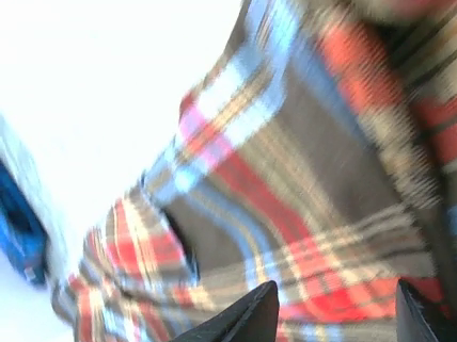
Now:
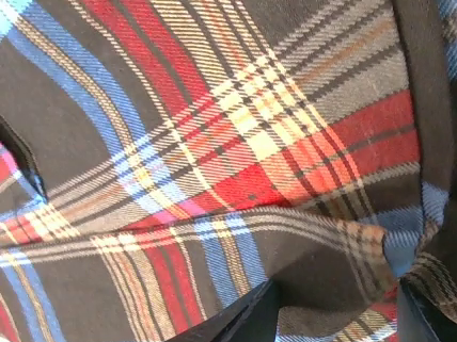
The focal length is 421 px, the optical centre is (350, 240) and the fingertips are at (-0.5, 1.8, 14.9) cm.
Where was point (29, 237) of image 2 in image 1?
[186, 302]
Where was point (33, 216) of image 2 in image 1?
[190, 289]
